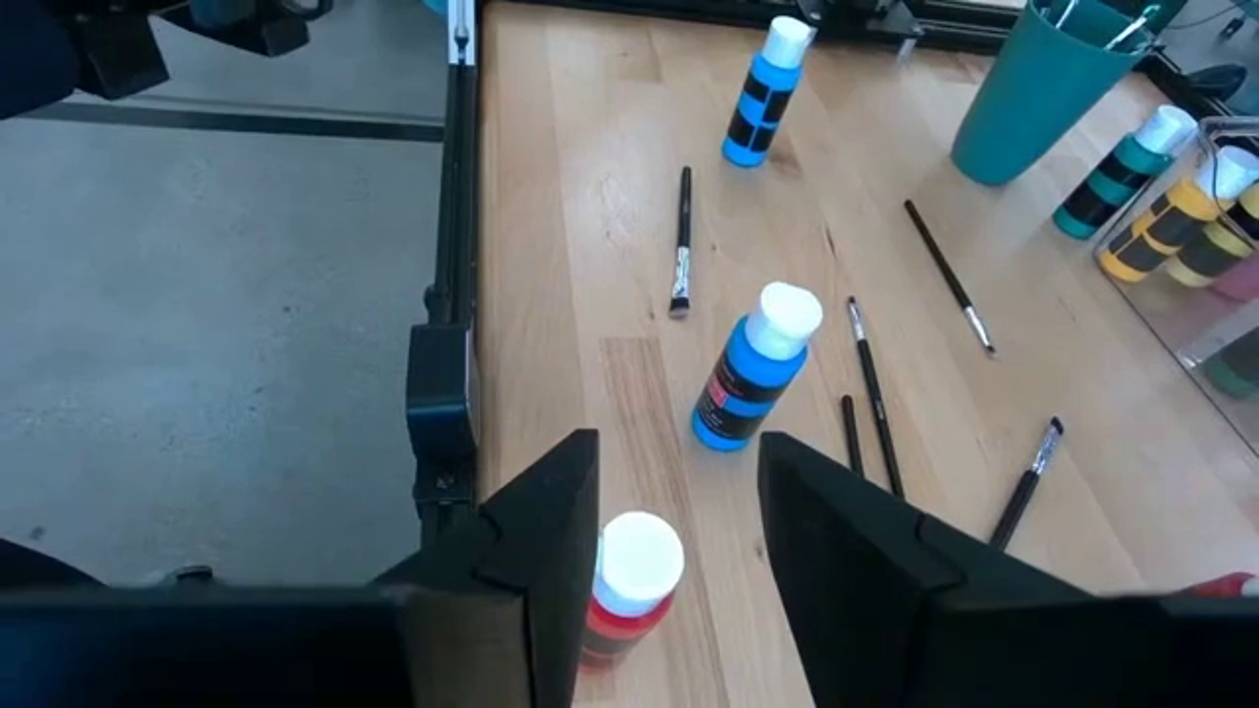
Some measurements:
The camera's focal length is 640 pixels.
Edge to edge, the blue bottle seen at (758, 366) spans 3.1 centimetres.
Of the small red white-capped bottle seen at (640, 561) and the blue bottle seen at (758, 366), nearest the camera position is the small red white-capped bottle.
